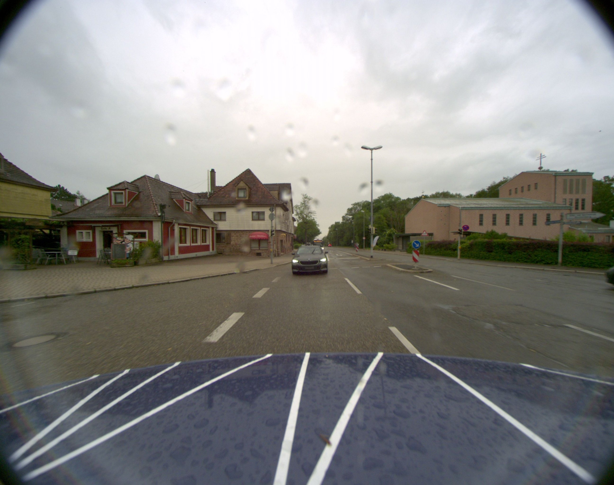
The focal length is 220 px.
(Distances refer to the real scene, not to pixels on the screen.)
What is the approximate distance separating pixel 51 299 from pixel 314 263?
947 cm

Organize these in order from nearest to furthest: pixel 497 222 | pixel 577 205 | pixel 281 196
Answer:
pixel 281 196 < pixel 497 222 < pixel 577 205

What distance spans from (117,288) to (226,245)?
17.4 meters

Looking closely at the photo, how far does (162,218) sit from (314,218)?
32736 mm

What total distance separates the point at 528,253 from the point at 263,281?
19.1 metres

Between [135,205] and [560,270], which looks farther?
[135,205]

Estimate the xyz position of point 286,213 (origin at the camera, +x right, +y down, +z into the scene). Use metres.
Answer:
(-3.09, -4.44, 30.51)

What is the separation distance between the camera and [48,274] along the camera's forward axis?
10.8 m

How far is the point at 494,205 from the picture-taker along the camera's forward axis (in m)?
42.6

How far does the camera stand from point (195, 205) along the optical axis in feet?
80.4

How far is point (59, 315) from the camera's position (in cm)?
559

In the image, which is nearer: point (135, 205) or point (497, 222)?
point (135, 205)

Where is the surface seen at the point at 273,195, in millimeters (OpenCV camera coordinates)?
(-4253, -5963, 26139)

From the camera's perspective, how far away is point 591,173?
43.8 m

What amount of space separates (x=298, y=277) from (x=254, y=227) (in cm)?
1634

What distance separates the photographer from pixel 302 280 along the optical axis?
9.92 metres

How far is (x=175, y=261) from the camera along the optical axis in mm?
17221

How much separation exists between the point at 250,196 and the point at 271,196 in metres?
2.66

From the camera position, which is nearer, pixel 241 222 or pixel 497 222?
pixel 241 222

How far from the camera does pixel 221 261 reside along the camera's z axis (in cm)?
1893

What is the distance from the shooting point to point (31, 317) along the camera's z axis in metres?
5.44

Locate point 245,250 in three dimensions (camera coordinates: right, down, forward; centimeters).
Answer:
(-749, 71, 2571)

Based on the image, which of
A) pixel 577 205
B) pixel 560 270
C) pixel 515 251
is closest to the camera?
pixel 560 270
